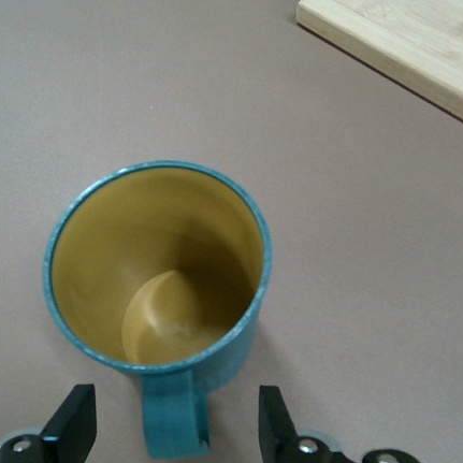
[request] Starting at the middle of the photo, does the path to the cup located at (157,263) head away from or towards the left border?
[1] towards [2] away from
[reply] [1]
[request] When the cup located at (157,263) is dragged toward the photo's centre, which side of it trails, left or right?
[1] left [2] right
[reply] [1]
